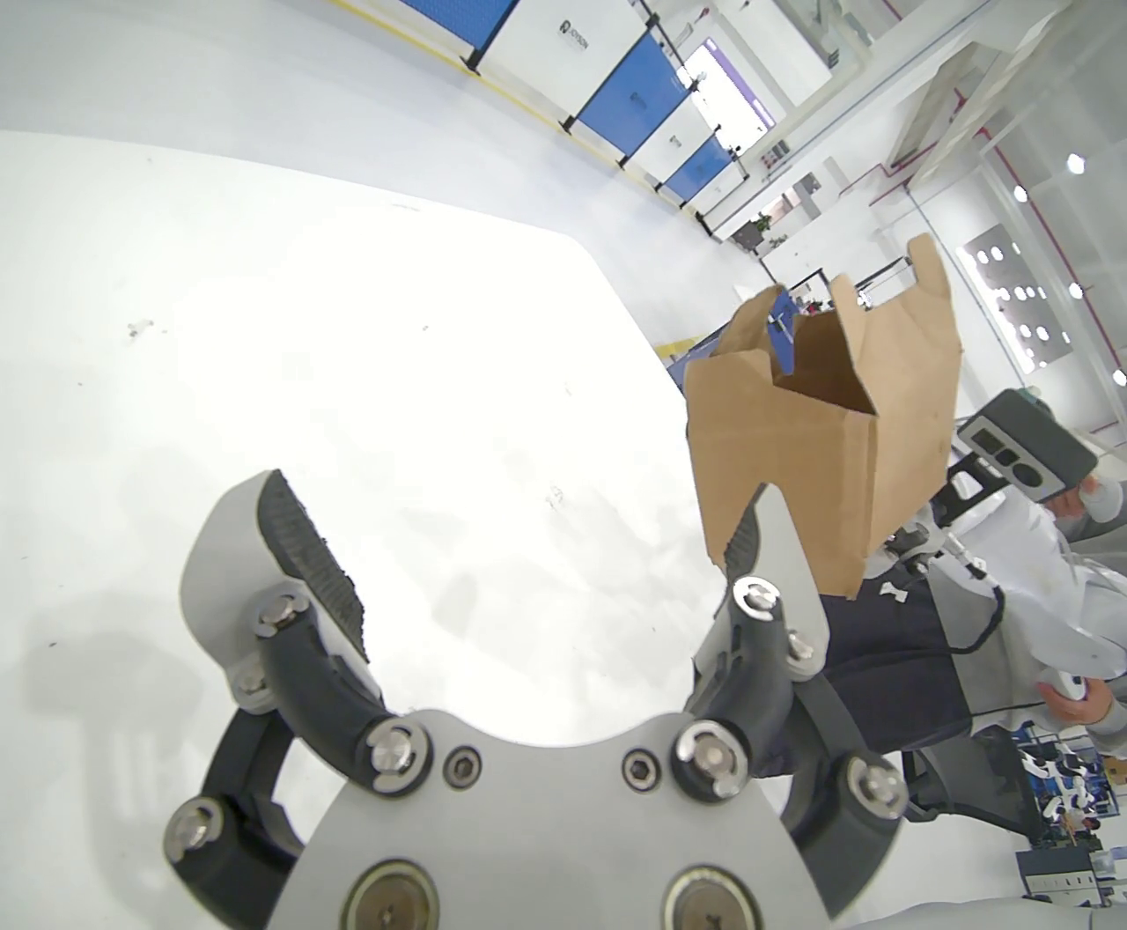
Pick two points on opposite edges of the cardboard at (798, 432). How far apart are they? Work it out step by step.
Real span ≈ 12.2 cm
Edges: (691, 453), (956, 403)
Span in the image = √((956 − 691)² + (453 − 403)²) = 270 px
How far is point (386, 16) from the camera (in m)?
2.188
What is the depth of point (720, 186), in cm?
588.1
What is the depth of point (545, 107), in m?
3.361
